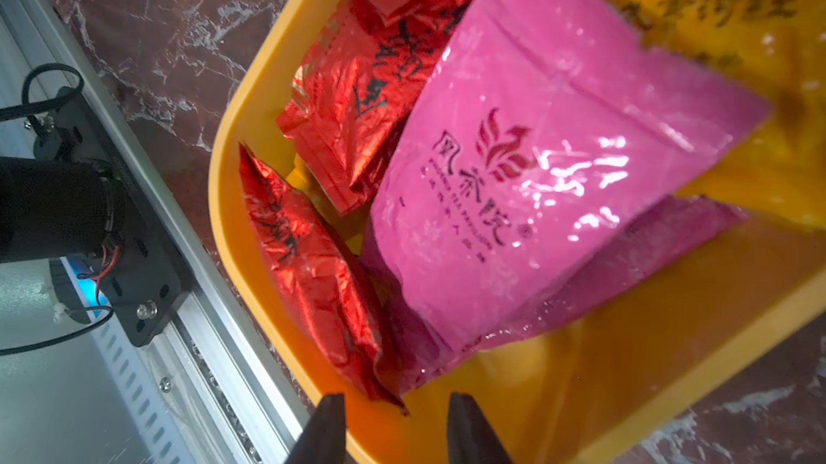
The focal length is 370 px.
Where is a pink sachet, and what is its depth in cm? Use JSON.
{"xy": [561, 126], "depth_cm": 7.0}
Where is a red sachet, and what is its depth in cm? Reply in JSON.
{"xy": [318, 273], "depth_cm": 10.9}
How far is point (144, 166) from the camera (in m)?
0.265
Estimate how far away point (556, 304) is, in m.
0.127
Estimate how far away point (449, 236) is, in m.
0.092
